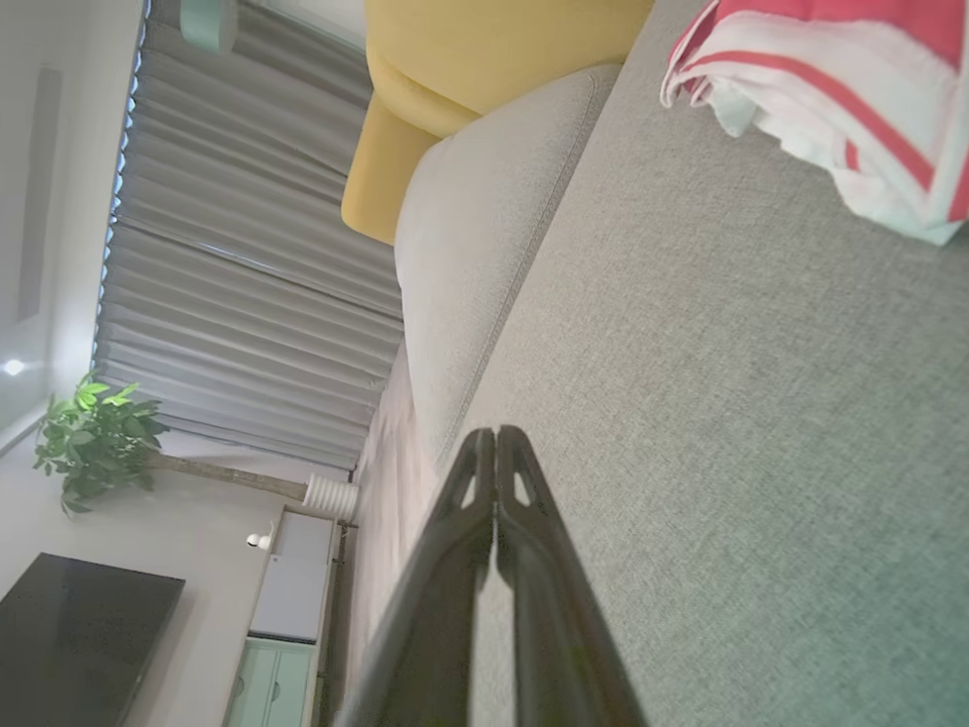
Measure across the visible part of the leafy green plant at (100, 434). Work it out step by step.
Actual size: about 76.8 cm
Opposite edges: (84, 512), (111, 388)
Apparent size = sqrt((111 - 84)^2 + (512 - 388)^2) = 127 px
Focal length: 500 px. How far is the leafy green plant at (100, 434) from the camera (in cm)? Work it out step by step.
Distance = focal length * actual size / apparent size = 500 * 76.8 / 127 = 302.4 cm
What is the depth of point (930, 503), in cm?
10.9
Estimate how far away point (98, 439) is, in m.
2.852
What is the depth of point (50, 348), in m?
3.365
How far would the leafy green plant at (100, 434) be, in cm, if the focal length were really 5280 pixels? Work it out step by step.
Distance = focal length * actual size / apparent size = 5280 * 76.8 / 127 = 3192.9 cm
